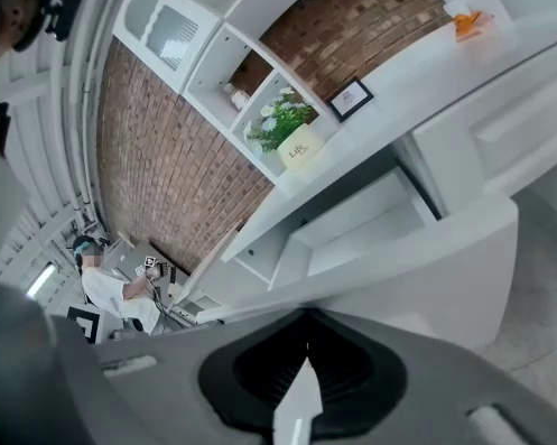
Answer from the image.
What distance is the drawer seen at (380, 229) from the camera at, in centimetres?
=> Around 31.4 centimetres.
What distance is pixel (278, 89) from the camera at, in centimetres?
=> Around 49.5 centimetres.
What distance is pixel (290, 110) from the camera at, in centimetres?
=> Around 35.8 centimetres.
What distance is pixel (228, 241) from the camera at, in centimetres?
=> Around 106.7 centimetres.
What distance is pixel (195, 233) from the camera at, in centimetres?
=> Around 155.2 centimetres.
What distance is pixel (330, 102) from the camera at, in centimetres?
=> Around 56.3 centimetres.
